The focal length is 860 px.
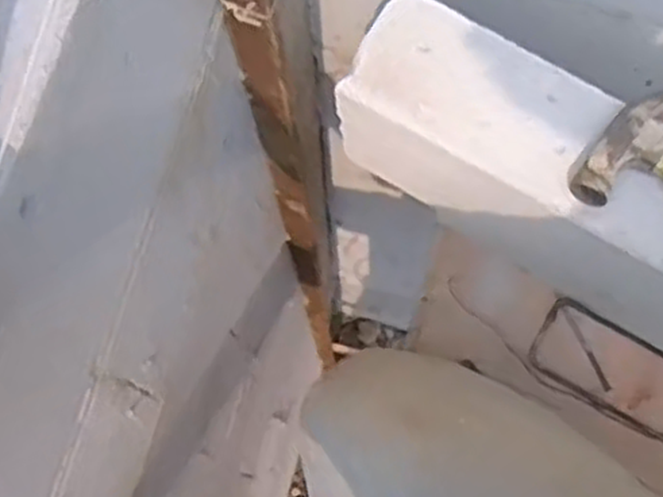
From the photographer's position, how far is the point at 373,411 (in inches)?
22.29

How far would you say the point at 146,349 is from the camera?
2.203 feet

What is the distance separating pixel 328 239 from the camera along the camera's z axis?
170.8 cm

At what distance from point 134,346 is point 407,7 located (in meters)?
0.32

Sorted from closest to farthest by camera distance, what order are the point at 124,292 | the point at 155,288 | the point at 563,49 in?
the point at 124,292 < the point at 155,288 < the point at 563,49

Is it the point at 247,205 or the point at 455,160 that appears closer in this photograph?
the point at 455,160

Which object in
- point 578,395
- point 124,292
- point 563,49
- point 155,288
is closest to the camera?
point 124,292

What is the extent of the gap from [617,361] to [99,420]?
0.45 metres

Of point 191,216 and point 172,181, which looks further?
point 191,216

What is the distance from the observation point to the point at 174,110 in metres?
0.59

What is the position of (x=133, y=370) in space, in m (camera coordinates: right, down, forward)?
(-0.151, 0.093, 0.661)

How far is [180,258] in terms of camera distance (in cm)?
69.4

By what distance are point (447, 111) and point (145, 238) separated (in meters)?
0.23

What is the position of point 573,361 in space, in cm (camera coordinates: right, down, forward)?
(21.9, 10.2, 76.3)

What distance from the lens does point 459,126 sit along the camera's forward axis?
611 mm

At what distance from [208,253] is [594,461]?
1.289 ft

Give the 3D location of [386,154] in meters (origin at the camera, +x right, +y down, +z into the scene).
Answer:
(0.045, -0.076, 0.696)

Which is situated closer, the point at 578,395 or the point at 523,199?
the point at 523,199

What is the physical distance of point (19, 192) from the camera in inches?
16.10

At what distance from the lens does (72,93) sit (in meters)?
0.44

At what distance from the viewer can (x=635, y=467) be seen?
71.9 centimetres

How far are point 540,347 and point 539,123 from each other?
0.796 feet

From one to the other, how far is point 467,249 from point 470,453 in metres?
0.27
